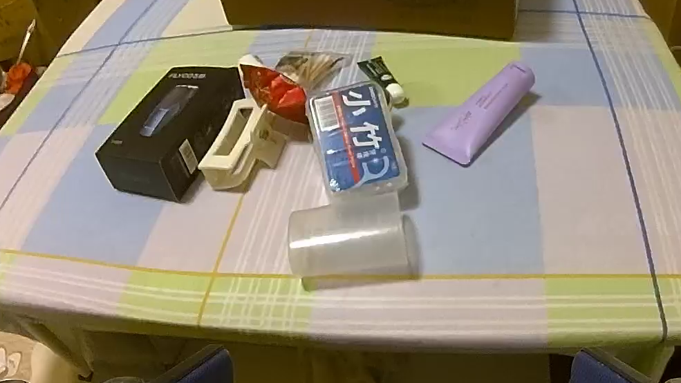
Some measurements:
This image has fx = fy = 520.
At which pixel can you see the black shaver box, and how far away, in m?
(x=173, y=135), 0.37 metres
Find the purple tube and give the pixel.
(x=484, y=113)
Give a pixel on a blue label, and its distance along the optical axis in m.
(x=360, y=142), 0.35 metres
Point to the red packet.
(x=276, y=87)
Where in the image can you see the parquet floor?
parquet floor not visible
